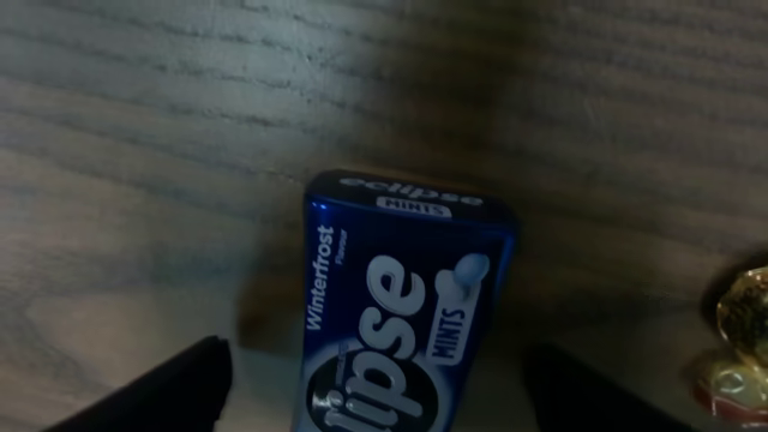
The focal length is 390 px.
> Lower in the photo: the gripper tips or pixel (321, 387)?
pixel (321, 387)
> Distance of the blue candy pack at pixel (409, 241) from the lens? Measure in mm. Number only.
64
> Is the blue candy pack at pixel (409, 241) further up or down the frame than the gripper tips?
up
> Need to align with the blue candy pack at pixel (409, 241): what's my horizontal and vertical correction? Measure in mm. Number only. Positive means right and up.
(5, 41)
